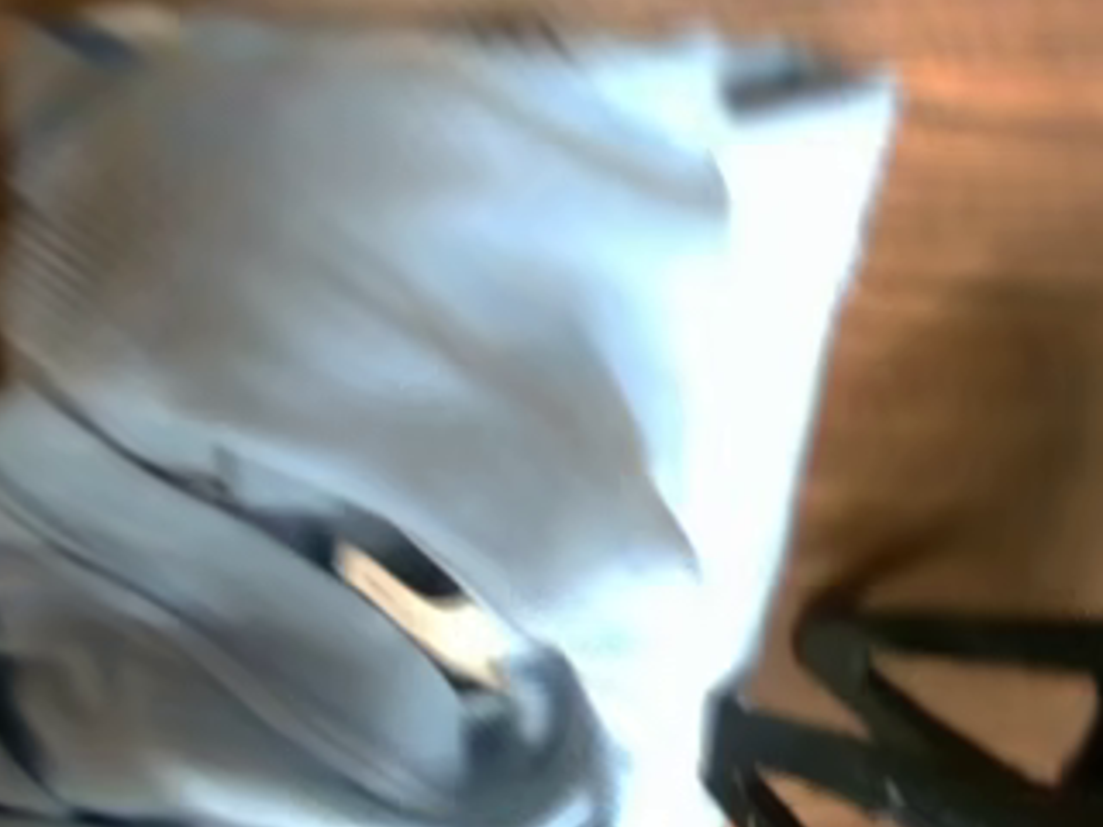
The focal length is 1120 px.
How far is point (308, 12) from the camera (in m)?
0.180
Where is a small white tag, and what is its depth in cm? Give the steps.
Location: (456, 632)
Edges: (335, 552), (499, 661)
Span in pixels = √((499 − 335)² + (661 − 552)²) = 197 px
Real span ≈ 3.1 cm
Depth = focal length × real span / span in pixels = 1120 × 3.1 / 197 = 17.6 cm
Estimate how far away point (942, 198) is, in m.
0.210
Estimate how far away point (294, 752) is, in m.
0.174
